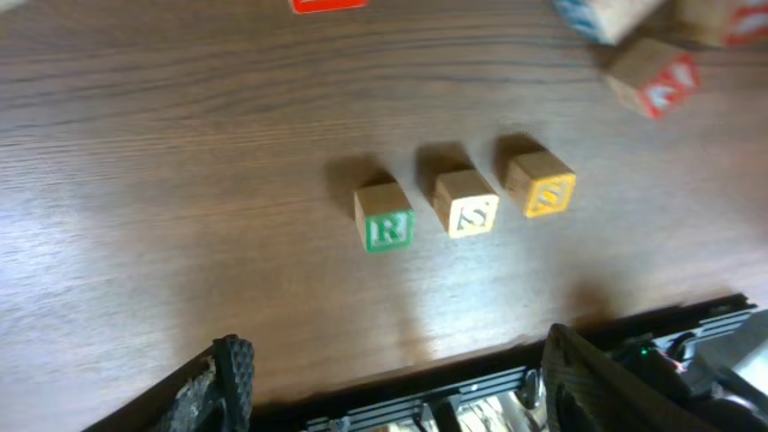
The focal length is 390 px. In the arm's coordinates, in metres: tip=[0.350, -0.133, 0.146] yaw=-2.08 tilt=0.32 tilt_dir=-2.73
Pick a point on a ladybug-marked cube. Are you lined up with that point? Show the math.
Ladybug-marked cube: pixel (652, 77)
Going straight down, the gripper lands at: (312, 114)
Offset right in the image ≈ 0.191 m
Offset up in the image ≈ 0.016 m
Image right, in the arm's axes = (cos(yaw), sin(yaw)) = (cos(-2.08), sin(-2.08)) = (-0.487, -0.873)
Image up, in the arm's axes = (-sin(yaw), cos(yaw)) = (0.873, -0.487)
Move = offset right × image right + offset up × image up = 0.191 × (-0.487, -0.873) + 0.016 × (0.873, -0.487) = (-0.079, -0.175) m
Goal = tip + move = (0.350, -0.133) + (-0.079, -0.175) = (0.271, -0.308) m
Length of the move = √((-0.079)² + (-0.175)²) = 0.192 m
Lined up (within 0.02 m)? 0.192 ≥ 0.02, so no
